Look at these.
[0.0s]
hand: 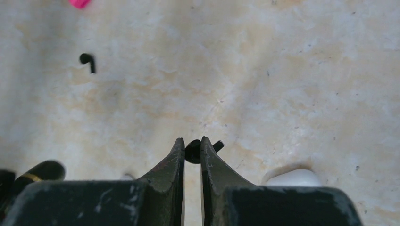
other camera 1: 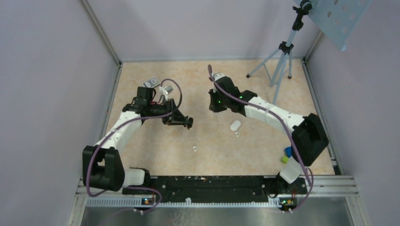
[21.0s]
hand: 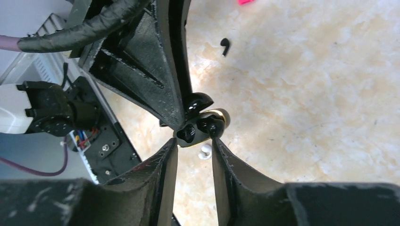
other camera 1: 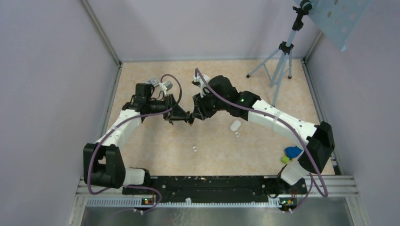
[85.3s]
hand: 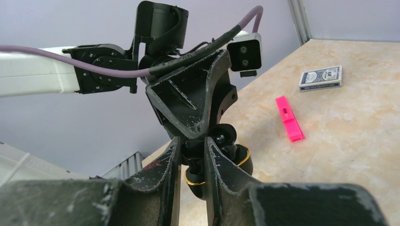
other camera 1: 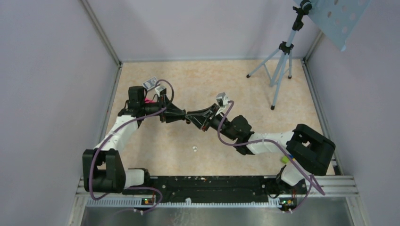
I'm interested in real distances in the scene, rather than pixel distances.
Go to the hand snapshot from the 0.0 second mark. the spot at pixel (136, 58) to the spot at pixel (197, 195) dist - 215 millimetres
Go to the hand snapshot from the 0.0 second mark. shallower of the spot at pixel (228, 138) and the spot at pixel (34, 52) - the spot at pixel (228, 138)
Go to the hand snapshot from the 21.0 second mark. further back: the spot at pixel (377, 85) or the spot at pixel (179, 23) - the spot at pixel (377, 85)
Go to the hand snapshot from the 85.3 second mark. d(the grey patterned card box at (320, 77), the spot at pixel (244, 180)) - 509 millimetres
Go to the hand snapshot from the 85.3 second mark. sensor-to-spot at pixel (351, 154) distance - 333 millimetres
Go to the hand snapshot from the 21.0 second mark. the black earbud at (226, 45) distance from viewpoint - 362 millimetres
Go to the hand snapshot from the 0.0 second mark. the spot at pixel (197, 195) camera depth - 294 millimetres
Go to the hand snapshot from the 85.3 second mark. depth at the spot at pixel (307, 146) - 386 millimetres
